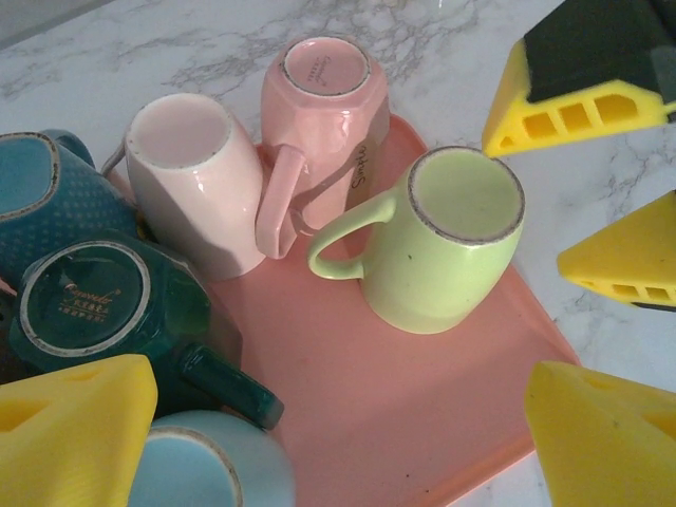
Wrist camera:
Is my end effector aligned on the pale green ceramic mug at pixel (439, 248) inside 30 millimetres?
No
Is my end effector aligned on the pearly pink mug at pixel (324, 105) inside 20 millimetres?
No
alignment move for the tray at pixel (397, 417) (mm)?
34 millimetres right and 135 millimetres down to line up with the tray at pixel (397, 417).
The dark teal ceramic mug at pixel (55, 198) - right of the hand or not?
No
How far forward until the jaws are level with the pale green ceramic mug at pixel (439, 248) (mm)?
Around 104 millimetres forward.
How far forward of the tool tip is the pearly pink mug at pixel (324, 105), along the tool axis (mm)?
Approximately 148 millimetres.
